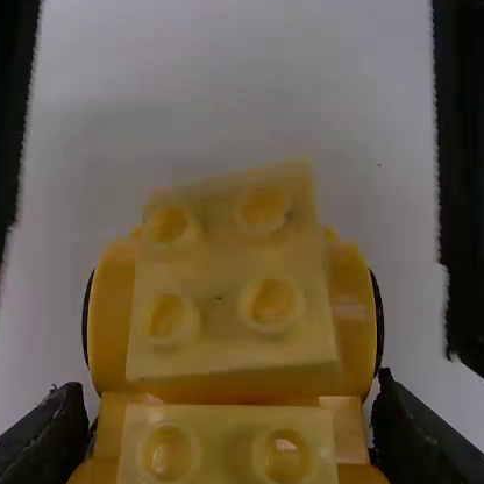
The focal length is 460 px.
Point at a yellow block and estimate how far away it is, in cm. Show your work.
Pixel: (194, 462)
Endpoints: (120, 462), (334, 462)
Span in the image = 334 - 120 = 214 px
Real span ≈ 3.0 cm
Depth = focal length · real span / span in the image = 460 · 3.0 / 214 = 6.4 cm
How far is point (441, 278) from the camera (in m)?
0.12
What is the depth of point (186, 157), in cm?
14.8
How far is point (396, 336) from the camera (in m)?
0.12
